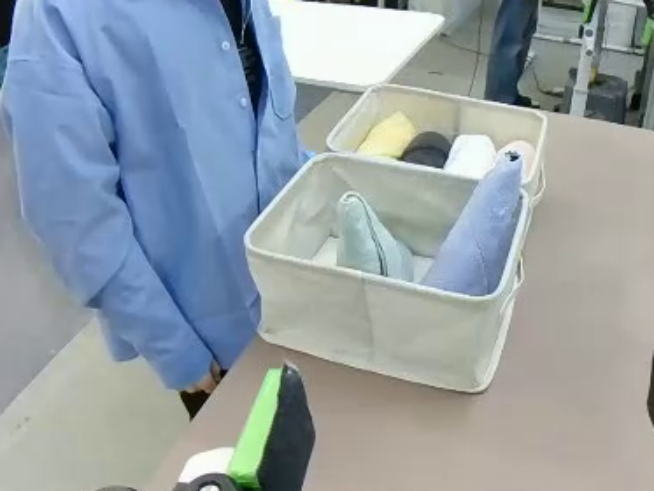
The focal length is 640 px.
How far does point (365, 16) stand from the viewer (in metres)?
1.778

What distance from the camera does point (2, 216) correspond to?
2.610 meters

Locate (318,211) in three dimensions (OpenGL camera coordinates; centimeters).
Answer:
(-1.2, 4.6, -85.2)

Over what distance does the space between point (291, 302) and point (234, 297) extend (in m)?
0.241

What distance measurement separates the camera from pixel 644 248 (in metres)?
0.849

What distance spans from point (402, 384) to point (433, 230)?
0.748 feet

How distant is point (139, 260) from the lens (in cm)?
83.1

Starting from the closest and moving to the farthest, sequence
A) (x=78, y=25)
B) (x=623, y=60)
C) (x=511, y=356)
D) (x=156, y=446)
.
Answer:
1. (x=78, y=25)
2. (x=511, y=356)
3. (x=156, y=446)
4. (x=623, y=60)

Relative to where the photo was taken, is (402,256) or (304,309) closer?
(304,309)

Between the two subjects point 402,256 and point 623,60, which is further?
point 623,60

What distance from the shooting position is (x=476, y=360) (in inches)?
25.30

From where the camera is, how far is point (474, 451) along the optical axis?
61.4 cm

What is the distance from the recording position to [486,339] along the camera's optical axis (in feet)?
2.070

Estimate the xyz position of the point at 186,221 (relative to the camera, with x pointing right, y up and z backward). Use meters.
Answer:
(-0.188, 0.029, -0.835)

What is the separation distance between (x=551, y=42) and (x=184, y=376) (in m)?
3.686

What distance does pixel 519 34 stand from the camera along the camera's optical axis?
9.022 ft

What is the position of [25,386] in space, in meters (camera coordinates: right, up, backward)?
(-0.965, -0.458, -1.843)

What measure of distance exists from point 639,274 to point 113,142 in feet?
2.351

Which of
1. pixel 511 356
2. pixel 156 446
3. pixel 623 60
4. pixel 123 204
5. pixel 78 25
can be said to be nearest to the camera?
pixel 78 25

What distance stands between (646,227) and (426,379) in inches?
18.22

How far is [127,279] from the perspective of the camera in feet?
2.689

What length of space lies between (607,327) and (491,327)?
212 millimetres

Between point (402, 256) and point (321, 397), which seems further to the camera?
point (402, 256)
